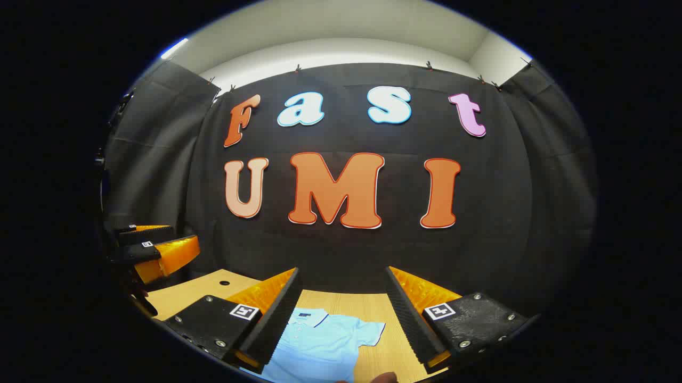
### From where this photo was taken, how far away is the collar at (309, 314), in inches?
about 17.7 inches

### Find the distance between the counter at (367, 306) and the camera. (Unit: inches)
about 20.7 inches

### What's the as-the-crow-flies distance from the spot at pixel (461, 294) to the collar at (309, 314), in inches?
about 28.3 inches

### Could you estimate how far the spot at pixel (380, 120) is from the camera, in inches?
about 24.6 inches

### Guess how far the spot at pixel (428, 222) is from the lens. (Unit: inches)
about 23.4 inches

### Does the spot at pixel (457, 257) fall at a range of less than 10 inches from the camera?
no

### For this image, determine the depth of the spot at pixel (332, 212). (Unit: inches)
about 24.7 inches

